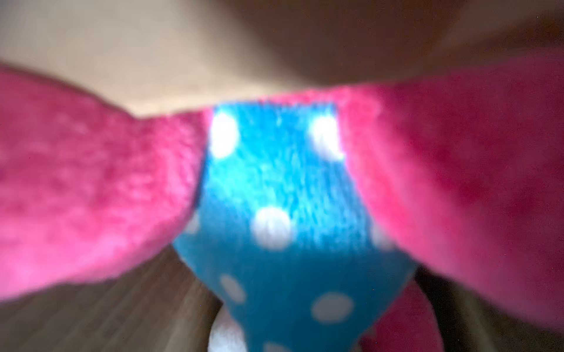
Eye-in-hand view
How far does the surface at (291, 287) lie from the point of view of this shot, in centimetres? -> 6.2 centimetres
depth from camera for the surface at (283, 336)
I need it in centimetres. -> 6.4 centimetres
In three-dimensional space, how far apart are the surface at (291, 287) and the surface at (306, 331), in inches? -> 0.7 inches
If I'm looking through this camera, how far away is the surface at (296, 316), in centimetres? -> 6.4 centimetres
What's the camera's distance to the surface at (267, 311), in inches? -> 2.6 inches
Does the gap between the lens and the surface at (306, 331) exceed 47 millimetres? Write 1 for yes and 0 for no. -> 1
